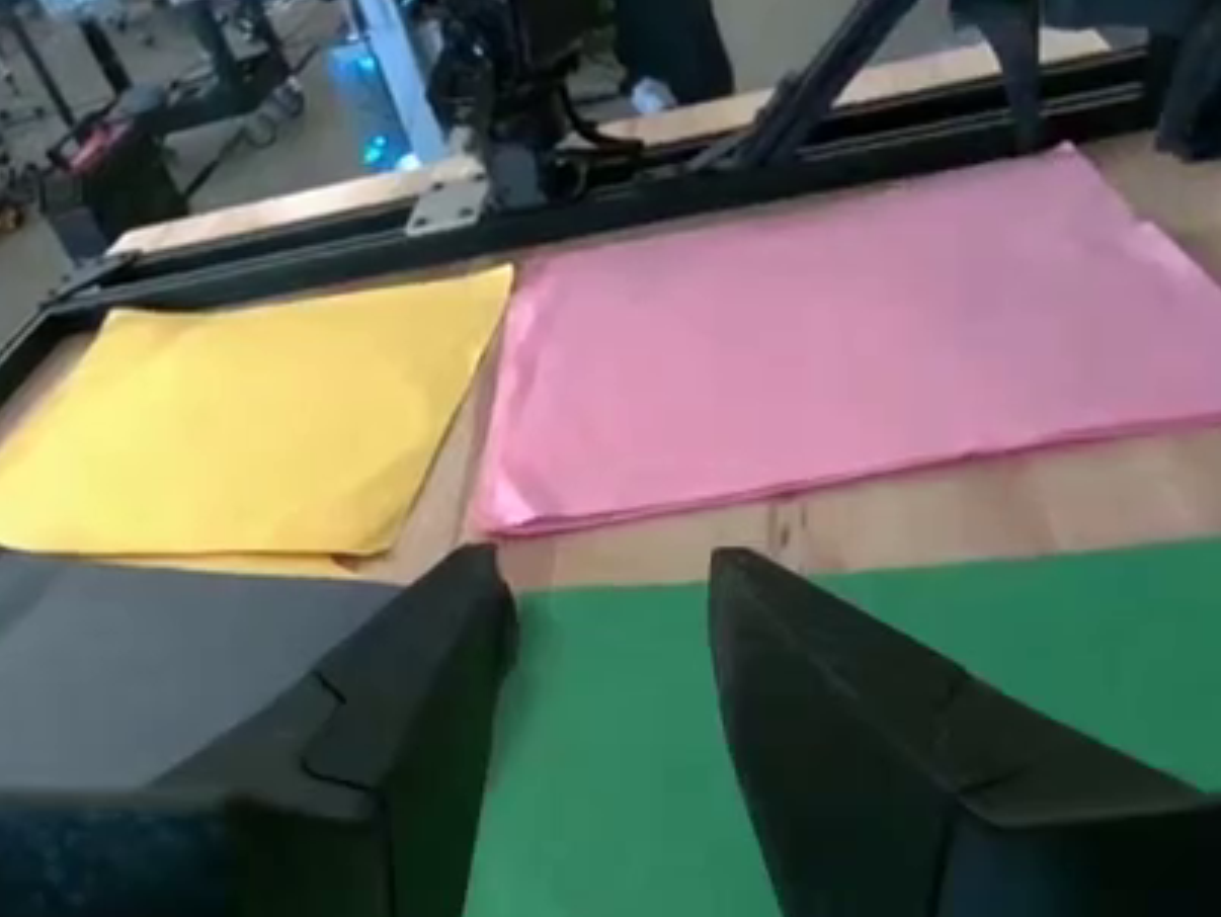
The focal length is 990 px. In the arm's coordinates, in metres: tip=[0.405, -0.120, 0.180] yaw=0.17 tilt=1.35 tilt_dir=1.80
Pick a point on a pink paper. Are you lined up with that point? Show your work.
Pink paper: at (879, 326)
Where the gripper would land if lowered straight down: below the picture
Offset right in the picture ≈ 0.112 m
Offset up in the picture ≈ 0.326 m
Picture right, in the arm's axes = (cos(yaw), sin(yaw)) = (cos(0.17), sin(0.17)) = (0.986, 0.169)
Picture up, in the arm's axes = (-sin(yaw), cos(yaw)) = (-0.169, 0.986)
Move = offset right × picture right + offset up × picture up = 0.112 × (0.986, 0.169) + 0.326 × (-0.169, 0.986) = (0.055, 0.340) m
Target = tip + move = (0.405, -0.120) + (0.055, 0.340) = (0.460, 0.220) m
Distance to move = √(0.055² + 0.340²) = 0.344 m
Lined up (within 0.02 m)? 0.344 ≥ 0.02, so no
